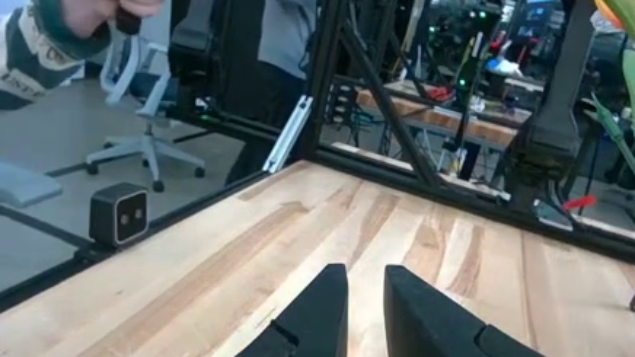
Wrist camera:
Input: Guess how far the point at 337,168 is from the lens. Measure in centimeters.
Output: Maybe 80.8 centimeters.
Input: From where this photo was taken, how far away is the point at 158,140 (centimeters)?
Output: Close to 305.3 centimeters.
Input: What's the length of the vector from the point at 158,140 to the point at 337,322 (centimeters)?
Output: Straight line: 315.8 centimeters.
Input: how far away is the point at 337,322 from the camera in this shot
Measure in centimeters.
Output: Maybe 7.4 centimeters.
Input: Depth of the point at 409,232 minus depth of the point at 159,312 (centimeters)?
Output: Just about 25.7 centimeters.
Input: quick check: the point at 118,287 or the point at 142,144 closer to cam?
Output: The point at 118,287 is closest.
Input: How far off is the point at 159,312 from the point at 337,168 (centimeters)?
Output: Just about 48.7 centimeters.
